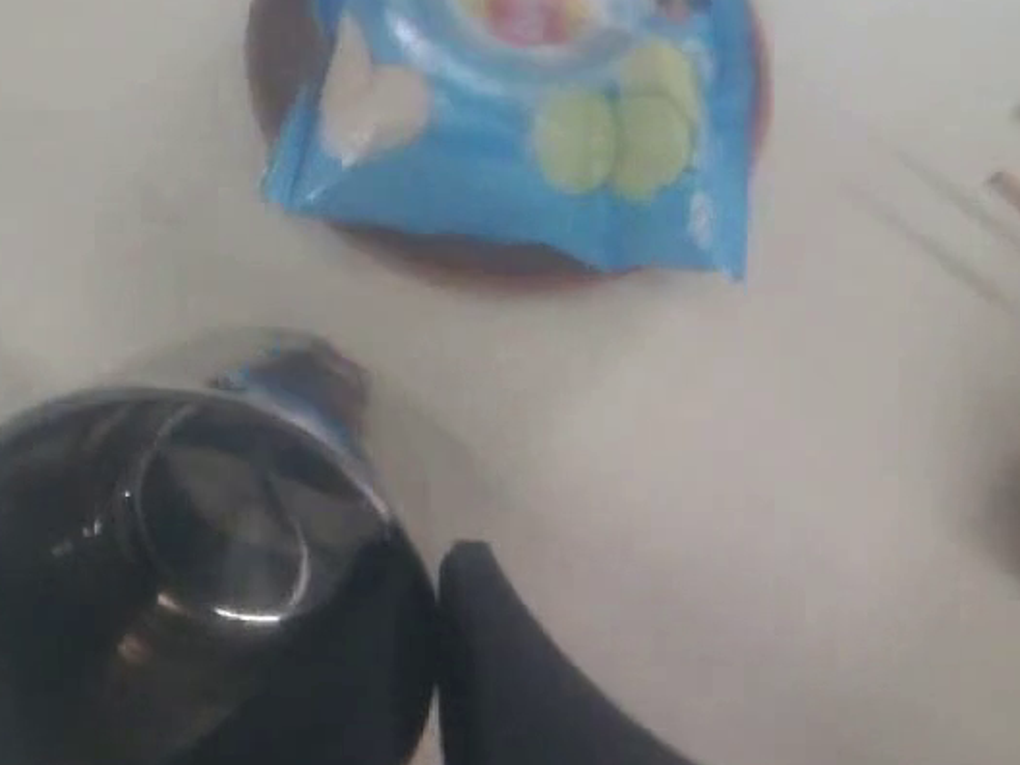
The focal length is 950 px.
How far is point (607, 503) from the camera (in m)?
0.261
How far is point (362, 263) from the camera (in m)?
0.280
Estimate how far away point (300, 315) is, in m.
0.281
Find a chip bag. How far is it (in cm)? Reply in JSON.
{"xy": [557, 101], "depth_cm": 23.6}
